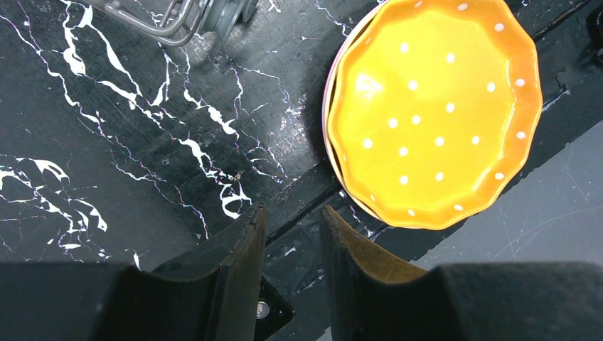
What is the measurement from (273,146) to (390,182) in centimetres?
10.7

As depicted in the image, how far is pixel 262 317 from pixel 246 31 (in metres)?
0.272

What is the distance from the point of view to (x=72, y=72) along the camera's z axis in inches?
9.25

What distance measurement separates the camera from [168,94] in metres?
0.251

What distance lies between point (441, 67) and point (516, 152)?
10.8 centimetres

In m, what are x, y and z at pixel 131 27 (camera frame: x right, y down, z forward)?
(-0.127, -0.113, 0.235)

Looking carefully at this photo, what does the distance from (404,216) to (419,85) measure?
11.1 centimetres

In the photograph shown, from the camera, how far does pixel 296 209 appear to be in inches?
11.76

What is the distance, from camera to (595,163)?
34.2 cm

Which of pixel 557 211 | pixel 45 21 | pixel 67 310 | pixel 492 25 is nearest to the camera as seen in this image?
pixel 67 310

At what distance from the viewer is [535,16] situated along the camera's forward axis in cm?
29.0

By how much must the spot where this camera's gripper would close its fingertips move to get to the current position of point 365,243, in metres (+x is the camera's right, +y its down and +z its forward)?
(0.024, 0.004, -0.054)

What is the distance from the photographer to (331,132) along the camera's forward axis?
0.229 m

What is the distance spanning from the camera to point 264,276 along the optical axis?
310 millimetres

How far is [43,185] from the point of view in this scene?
9.86 inches

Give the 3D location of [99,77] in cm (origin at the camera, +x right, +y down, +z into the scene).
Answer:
(-15.4, -7.5, 23.9)

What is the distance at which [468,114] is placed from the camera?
269 millimetres

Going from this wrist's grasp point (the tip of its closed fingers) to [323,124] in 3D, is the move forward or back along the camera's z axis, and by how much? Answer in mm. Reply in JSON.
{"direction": "forward", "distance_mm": 86}

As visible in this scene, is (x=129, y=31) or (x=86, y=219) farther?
(x=86, y=219)

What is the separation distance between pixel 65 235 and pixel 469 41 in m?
0.382

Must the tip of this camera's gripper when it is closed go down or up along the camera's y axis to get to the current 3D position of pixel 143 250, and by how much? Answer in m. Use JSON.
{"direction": "down", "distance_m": 0.052}

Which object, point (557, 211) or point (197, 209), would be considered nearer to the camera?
point (197, 209)

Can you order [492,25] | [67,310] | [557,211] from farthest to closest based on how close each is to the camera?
[557,211] > [492,25] > [67,310]

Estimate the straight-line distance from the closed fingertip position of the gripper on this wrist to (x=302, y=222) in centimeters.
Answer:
15.8

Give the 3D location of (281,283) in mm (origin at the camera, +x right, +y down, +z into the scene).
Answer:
(-15, 113, 314)

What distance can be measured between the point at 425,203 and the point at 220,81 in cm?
20.9

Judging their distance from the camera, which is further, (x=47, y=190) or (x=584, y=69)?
(x=584, y=69)
